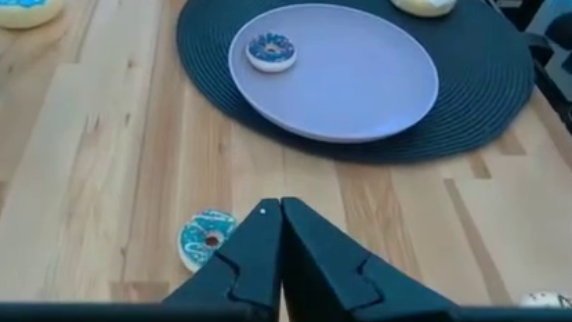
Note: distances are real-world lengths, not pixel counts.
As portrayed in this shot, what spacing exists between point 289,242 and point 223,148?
0.305m

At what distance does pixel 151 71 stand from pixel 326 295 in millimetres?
412

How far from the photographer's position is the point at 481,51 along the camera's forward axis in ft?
1.673

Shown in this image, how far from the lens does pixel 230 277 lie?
0.067m

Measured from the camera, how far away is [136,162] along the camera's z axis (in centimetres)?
36.5

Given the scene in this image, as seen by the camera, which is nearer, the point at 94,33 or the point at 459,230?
the point at 459,230

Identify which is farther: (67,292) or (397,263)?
(397,263)

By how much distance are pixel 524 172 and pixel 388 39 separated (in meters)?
0.183

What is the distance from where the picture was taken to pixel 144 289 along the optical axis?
299mm

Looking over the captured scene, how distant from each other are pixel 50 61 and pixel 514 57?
49.4 cm

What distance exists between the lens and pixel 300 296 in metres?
0.084

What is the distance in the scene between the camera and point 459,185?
1.284 feet

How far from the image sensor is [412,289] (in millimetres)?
66

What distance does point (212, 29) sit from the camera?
1.600 feet

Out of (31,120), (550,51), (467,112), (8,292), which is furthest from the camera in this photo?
(550,51)

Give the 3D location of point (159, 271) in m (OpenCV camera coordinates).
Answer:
(-0.089, 0.077, 0.308)

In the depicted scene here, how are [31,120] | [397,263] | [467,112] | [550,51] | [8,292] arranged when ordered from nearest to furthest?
1. [8,292]
2. [397,263]
3. [31,120]
4. [467,112]
5. [550,51]

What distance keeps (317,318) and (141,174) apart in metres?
0.310

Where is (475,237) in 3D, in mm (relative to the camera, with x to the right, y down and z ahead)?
(145, 58, 361)

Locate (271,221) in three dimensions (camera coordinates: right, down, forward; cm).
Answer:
(-0.3, 1.2, 9.1)

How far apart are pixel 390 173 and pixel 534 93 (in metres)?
0.205

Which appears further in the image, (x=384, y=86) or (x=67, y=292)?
(x=384, y=86)

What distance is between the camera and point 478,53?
0.508 meters
